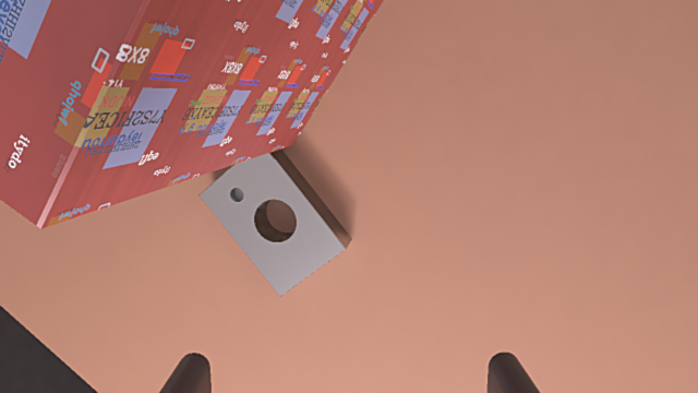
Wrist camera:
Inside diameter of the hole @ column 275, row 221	2.7 centimeters
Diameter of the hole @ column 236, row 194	0.9 centimeters
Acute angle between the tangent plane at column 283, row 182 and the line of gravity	89 degrees
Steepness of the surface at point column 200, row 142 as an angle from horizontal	90 degrees
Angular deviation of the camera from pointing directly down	16 degrees
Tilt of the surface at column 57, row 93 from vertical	90 degrees
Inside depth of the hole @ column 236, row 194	0.7 centimeters
